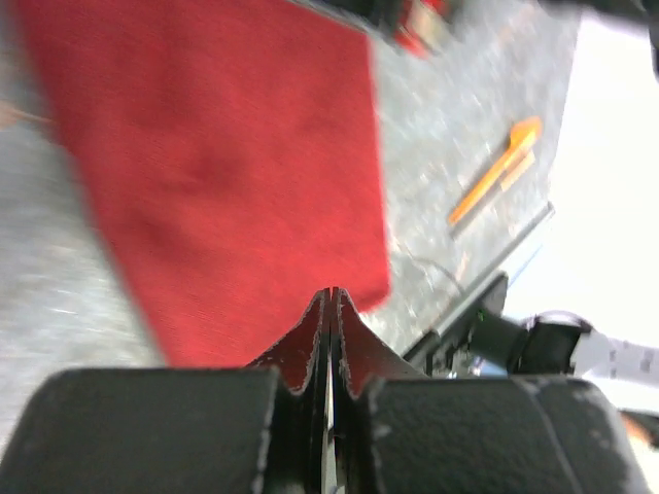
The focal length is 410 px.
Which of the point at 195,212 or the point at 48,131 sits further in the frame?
the point at 195,212

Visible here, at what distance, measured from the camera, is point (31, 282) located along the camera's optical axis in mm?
154

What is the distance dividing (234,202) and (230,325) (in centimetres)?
7.3

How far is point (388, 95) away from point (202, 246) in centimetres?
16.7

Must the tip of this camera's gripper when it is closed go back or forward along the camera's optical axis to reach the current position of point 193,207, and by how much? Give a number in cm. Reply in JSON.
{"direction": "forward", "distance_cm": 3.8}

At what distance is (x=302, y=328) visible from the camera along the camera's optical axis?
0.350 ft

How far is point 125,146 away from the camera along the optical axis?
6.26 inches

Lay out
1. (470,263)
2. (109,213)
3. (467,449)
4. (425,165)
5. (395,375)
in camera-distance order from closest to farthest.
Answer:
(467,449) → (395,375) → (109,213) → (425,165) → (470,263)

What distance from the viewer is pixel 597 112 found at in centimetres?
56.5

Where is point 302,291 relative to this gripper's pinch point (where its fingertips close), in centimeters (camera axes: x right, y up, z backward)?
(-2.0, -0.9, -11.3)

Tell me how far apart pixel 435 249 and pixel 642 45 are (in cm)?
39.6

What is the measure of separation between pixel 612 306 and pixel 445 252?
0.490 m

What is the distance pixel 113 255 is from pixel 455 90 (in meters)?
0.295

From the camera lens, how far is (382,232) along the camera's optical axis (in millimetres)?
288

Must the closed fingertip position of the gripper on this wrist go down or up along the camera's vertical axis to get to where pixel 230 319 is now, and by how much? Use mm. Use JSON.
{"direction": "down", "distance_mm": 22}

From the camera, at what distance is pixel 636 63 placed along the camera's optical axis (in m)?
0.512

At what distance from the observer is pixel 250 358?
250 millimetres

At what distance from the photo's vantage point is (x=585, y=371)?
0.392 meters

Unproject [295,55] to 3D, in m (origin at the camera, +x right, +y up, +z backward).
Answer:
(-0.020, 0.094, -0.196)

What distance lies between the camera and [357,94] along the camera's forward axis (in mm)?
232

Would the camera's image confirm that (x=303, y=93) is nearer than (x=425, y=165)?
Yes

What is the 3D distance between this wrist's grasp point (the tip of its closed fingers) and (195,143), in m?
0.093

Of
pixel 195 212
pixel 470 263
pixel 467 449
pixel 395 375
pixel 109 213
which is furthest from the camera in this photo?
pixel 470 263

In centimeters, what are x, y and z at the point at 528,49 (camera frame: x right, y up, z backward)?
(20.6, 21.2, -42.6)

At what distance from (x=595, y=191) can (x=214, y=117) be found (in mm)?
645

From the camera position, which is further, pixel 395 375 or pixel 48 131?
pixel 48 131

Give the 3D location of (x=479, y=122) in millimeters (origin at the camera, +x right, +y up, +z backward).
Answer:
(140, 122, -390)
